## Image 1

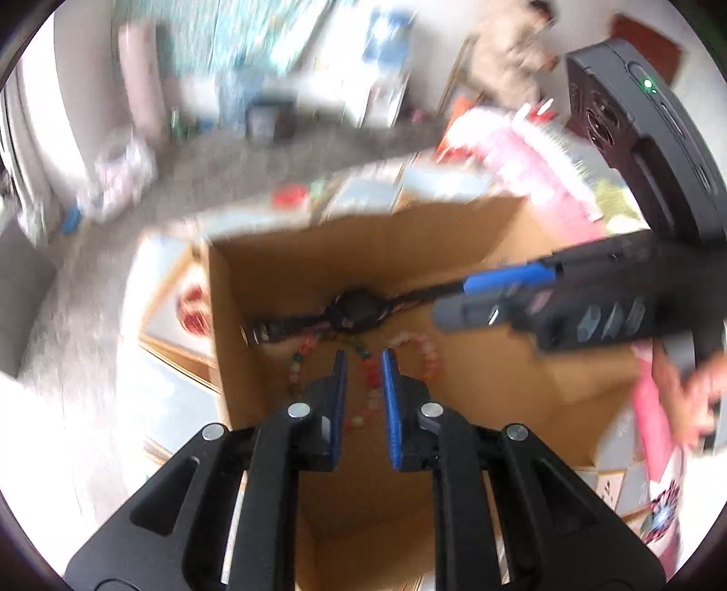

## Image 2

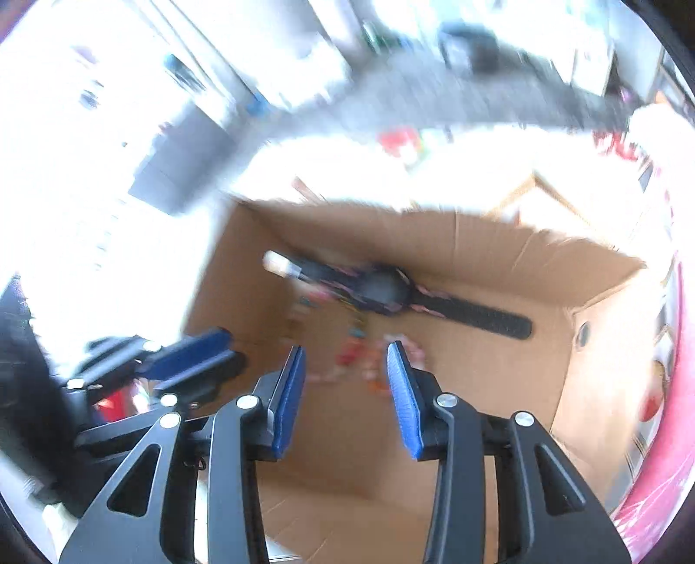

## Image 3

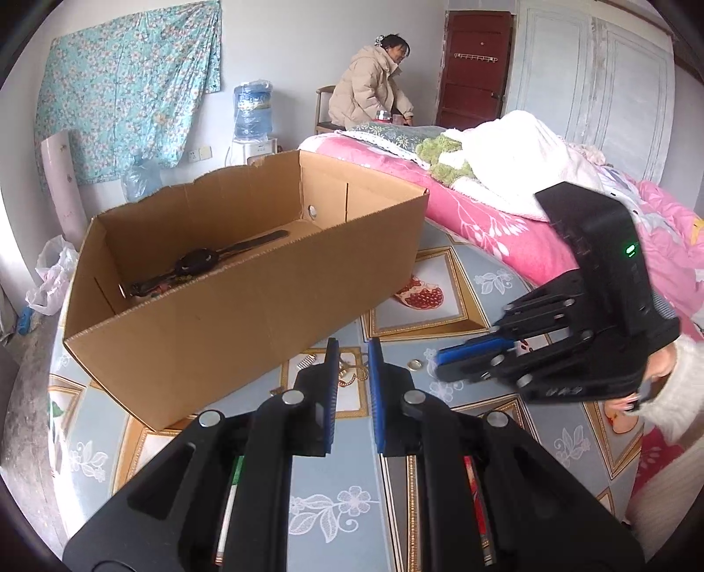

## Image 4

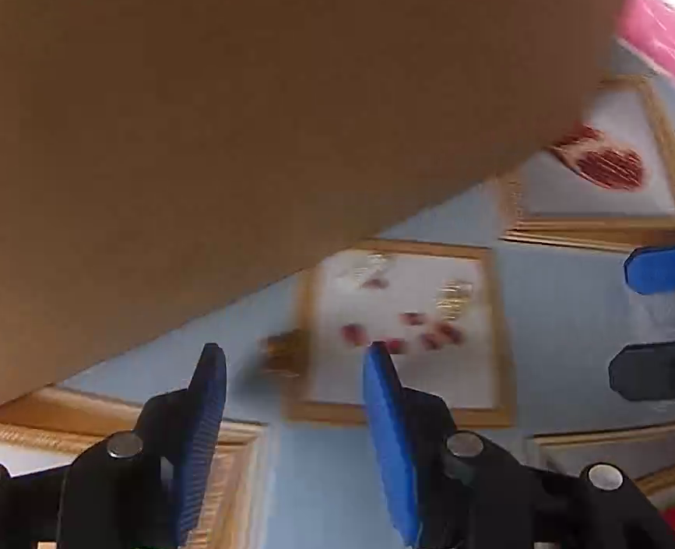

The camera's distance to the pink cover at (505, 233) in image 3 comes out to 361 mm.
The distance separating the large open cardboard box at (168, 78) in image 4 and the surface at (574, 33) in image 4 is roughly 152 mm.
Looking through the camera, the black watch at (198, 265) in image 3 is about 292 mm away.
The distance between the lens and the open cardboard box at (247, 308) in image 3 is 157 mm.
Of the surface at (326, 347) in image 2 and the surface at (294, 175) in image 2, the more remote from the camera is the surface at (294, 175) in image 2.
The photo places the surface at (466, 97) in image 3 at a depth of 2310 mm.
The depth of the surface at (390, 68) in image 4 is 112 mm.
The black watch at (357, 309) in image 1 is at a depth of 251 mm.
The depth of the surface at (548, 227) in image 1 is 219 mm.
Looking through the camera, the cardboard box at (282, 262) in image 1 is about 199 mm away.
